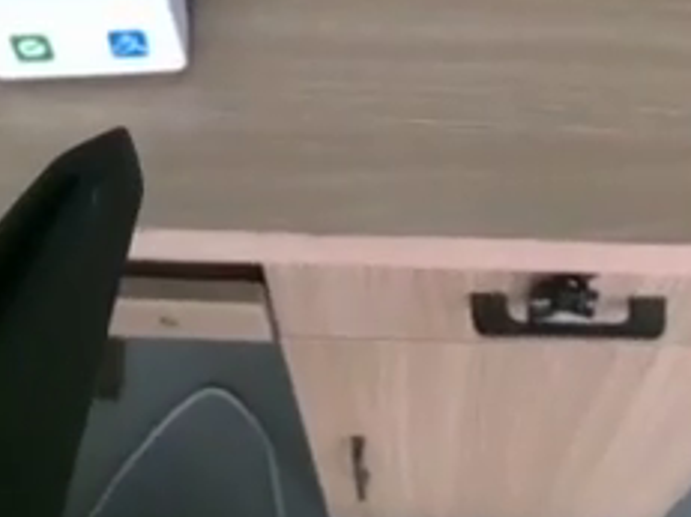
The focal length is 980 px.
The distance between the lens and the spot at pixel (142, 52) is 487 millimetres.
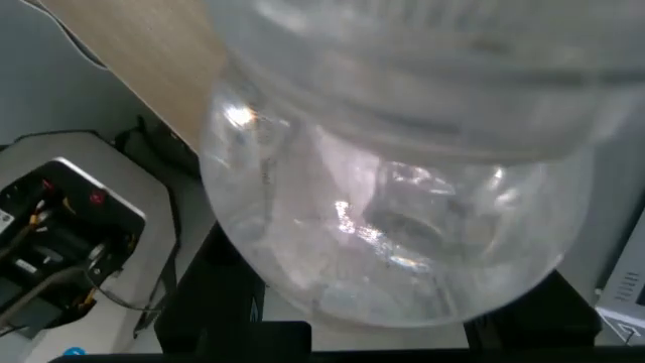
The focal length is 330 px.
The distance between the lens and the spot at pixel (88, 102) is 1003 millimetres.
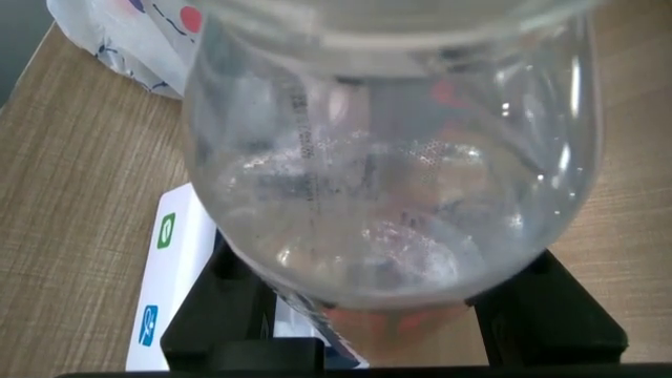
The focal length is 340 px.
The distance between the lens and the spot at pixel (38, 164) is 170 millimetres.
